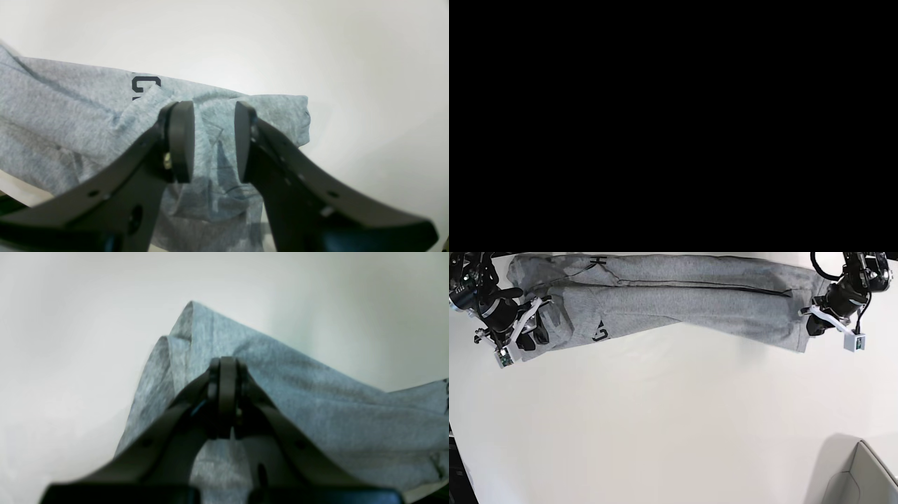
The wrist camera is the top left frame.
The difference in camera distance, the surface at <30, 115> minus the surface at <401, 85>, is -4 cm.
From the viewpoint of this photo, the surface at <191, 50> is 24 cm away.
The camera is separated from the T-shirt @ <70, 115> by 20 cm.
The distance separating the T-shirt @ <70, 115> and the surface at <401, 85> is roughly 39 cm.
